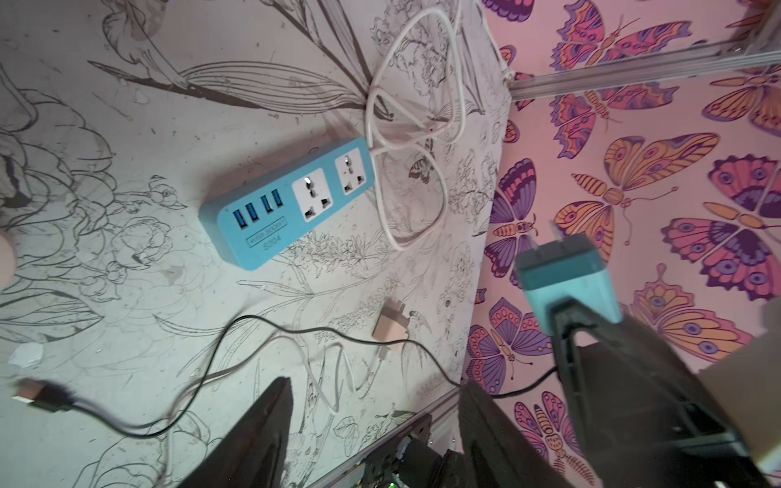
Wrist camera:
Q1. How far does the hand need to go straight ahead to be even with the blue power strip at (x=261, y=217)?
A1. approx. 0.123 metres

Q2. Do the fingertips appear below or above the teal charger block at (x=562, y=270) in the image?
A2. below

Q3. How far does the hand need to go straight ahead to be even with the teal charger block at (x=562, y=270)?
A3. approx. 0.062 metres

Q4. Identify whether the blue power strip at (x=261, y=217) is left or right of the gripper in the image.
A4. left

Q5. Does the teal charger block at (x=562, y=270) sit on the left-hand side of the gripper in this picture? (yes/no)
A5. no

